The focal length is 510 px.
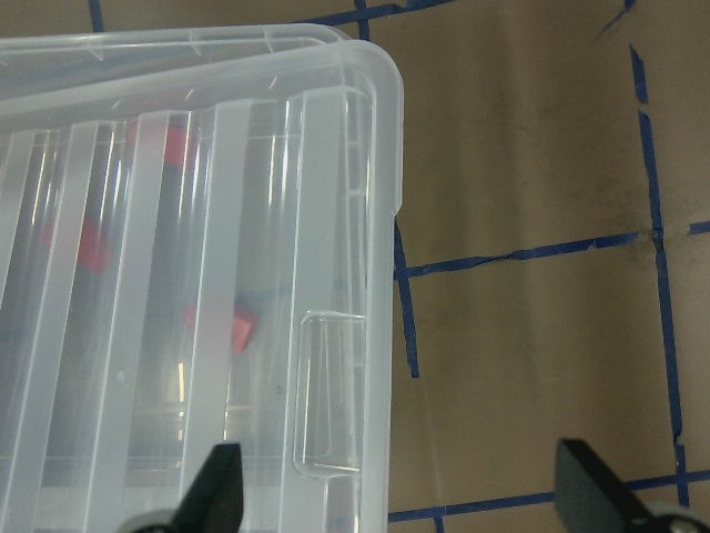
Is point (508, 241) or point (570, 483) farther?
point (508, 241)

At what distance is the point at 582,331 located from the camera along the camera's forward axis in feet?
1.58

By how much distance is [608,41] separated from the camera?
45.8 centimetres

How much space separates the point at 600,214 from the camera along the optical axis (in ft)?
1.55

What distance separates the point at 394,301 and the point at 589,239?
18.9 centimetres

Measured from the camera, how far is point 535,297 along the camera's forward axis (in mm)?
480

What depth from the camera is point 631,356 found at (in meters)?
0.48

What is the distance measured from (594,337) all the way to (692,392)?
109mm

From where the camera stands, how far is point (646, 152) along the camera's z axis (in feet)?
1.53

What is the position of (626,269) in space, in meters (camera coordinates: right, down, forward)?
(0.245, 0.006, 0.475)

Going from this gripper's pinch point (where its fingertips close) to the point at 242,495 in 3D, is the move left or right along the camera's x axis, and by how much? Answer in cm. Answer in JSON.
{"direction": "left", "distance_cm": 4.5}

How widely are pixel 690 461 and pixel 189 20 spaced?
0.63 meters

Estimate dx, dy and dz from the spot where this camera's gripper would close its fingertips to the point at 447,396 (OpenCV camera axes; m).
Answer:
(0.071, 0.068, 0.332)

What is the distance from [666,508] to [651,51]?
429 millimetres

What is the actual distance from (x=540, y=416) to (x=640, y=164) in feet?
0.83

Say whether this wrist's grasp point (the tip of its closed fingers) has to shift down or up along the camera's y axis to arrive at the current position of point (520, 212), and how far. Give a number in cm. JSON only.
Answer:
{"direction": "up", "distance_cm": 10.7}

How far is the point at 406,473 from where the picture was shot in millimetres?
499

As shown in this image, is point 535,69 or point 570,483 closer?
point 570,483

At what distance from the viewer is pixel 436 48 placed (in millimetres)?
464

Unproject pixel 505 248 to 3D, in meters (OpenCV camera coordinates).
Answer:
(0.134, -0.014, 0.477)

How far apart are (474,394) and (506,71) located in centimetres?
30.1

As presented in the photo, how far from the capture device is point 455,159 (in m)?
0.47

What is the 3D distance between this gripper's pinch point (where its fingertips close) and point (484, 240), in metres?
0.34

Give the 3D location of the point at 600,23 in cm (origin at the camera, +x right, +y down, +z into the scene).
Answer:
(21.4, -21.4, 45.7)
